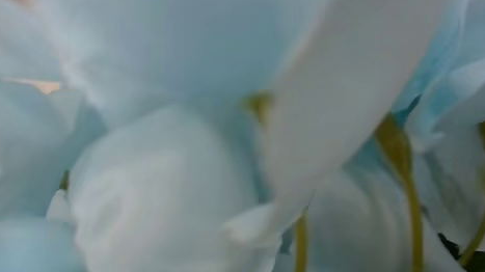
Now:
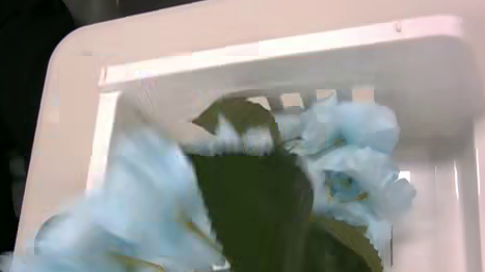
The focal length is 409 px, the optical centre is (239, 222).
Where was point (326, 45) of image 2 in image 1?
out of view
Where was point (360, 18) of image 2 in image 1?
out of view
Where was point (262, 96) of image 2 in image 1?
out of view
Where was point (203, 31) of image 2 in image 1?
out of view
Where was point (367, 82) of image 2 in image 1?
out of view
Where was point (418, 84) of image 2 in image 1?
out of view
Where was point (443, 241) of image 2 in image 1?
out of view
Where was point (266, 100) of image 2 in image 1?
out of view
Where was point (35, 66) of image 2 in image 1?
out of view
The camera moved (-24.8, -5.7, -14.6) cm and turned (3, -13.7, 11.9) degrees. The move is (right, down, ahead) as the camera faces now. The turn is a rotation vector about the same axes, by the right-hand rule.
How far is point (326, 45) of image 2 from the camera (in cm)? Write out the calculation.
Match in image 1: out of view, so can't triangulate
Depth by eye ≈ 25.2 cm
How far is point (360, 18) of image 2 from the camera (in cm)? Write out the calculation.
Match in image 1: out of view, so can't triangulate
Depth by eye ≈ 38.4 cm
